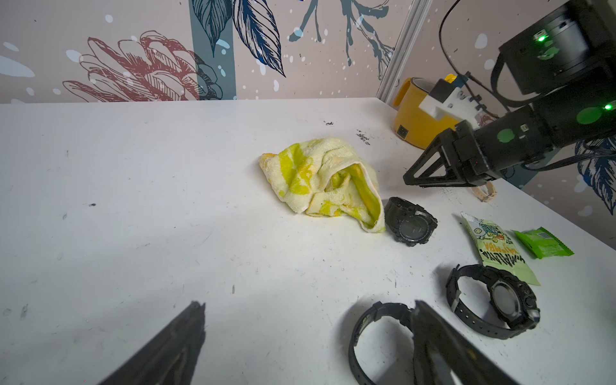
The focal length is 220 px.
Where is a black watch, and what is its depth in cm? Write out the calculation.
Location: (512, 295)
Edge pixels: (483, 334), (501, 270)
Apparent span = sqrt((501 - 483)^2 + (334 - 270)^2) = 66 px
Actual span: about 7.5 cm
Depth = focal length * actual span / apparent span = 220 * 7.5 / 66 = 25.0 cm
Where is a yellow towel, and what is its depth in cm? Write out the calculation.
Location: (319, 178)
Edge pixels: (316, 216), (337, 138)
Apparent span = sqrt((337 - 316)^2 + (216 - 138)^2) = 81 px
Actual span: about 12.2 cm
Depth = focal length * actual span / apparent span = 220 * 12.2 / 81 = 33.1 cm
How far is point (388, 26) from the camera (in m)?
0.692
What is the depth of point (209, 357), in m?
0.178
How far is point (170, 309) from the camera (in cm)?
19.6
